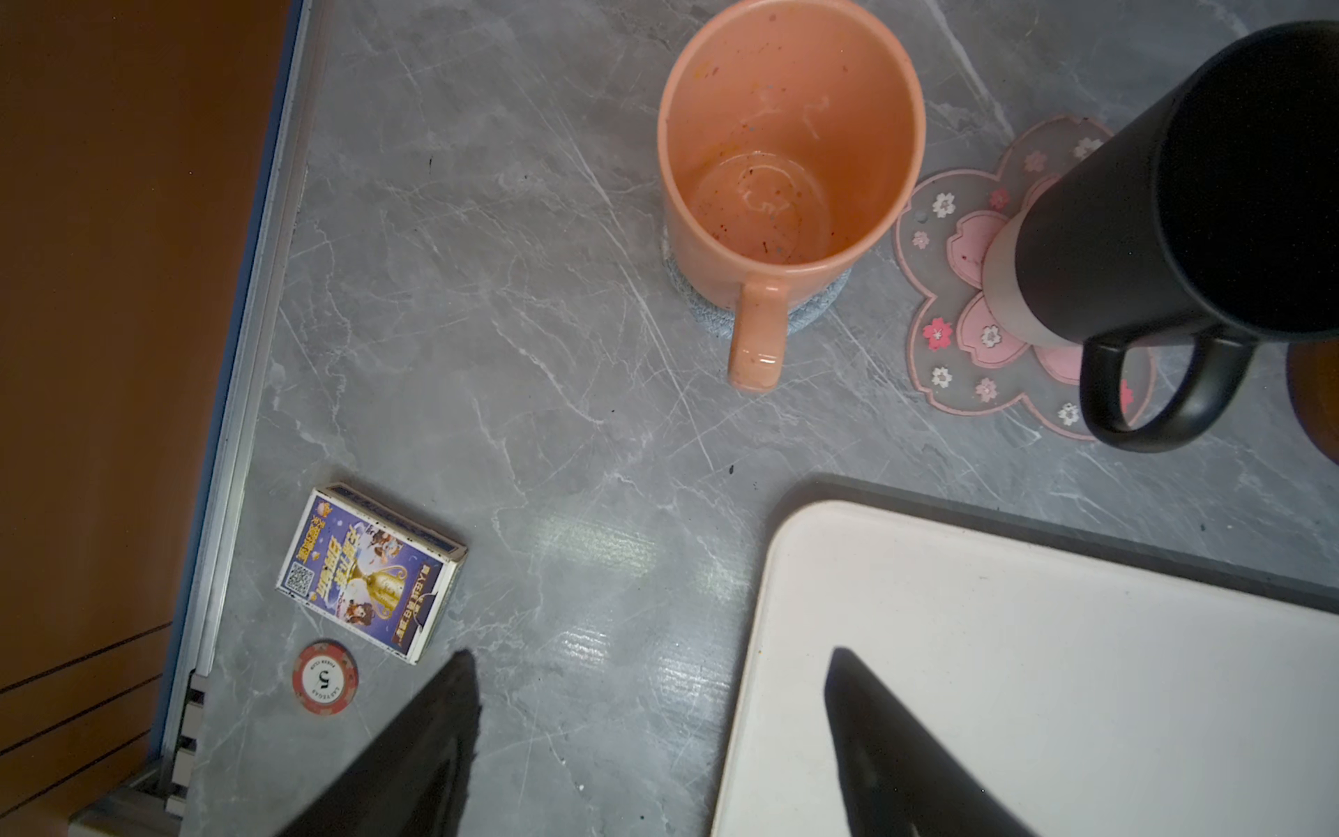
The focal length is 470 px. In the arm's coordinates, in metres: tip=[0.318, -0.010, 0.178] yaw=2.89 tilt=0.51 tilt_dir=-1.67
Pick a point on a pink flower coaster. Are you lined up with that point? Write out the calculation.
Pink flower coaster: pixel (973, 367)
Spot straight below the gripper: (673, 521)
Offset right in the picture ≈ 0.160 m
Offset up in the picture ≈ 0.077 m
Picture right, in the arm's axes = (cos(yaw), sin(yaw)) = (cos(2.89), sin(2.89)) = (-0.969, 0.249)
Picture up, in the arm's axes = (-sin(yaw), cos(yaw)) = (-0.249, -0.969)
Move = offset right * picture right + offset up * picture up = 0.160 * (-0.969, 0.249) + 0.077 * (-0.249, -0.969) = (-0.174, -0.035) m
Target = tip + move = (0.318, -0.010) + (-0.174, -0.035) = (0.144, -0.045) m
Length of the move = sqrt((-0.174)^2 + (-0.035)^2) = 0.177 m
Lined up (within 0.02 m)? 0.177 >= 0.02, so no
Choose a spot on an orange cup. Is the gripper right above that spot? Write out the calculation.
Orange cup: pixel (792, 109)
Spot straight below the gripper: (673, 521)
Offset right in the picture ≈ 0.057 m
Offset up in the picture ≈ 0.180 m
Picture right, in the arm's axes = (cos(yaw), sin(yaw)) = (cos(2.89), sin(2.89)) = (-0.969, 0.249)
Picture up, in the arm's axes = (-sin(yaw), cos(yaw)) = (-0.249, -0.969)
Move = offset right * picture right + offset up * picture up = 0.057 * (-0.969, 0.249) + 0.180 * (-0.249, -0.969) = (-0.100, -0.160) m
Target = tip + move = (0.318, -0.010) + (-0.100, -0.160) = (0.218, -0.170) m
Length of the move = sqrt((-0.100)^2 + (-0.160)^2) = 0.189 m
Lined up (within 0.02 m)? 0.189 >= 0.02, so no
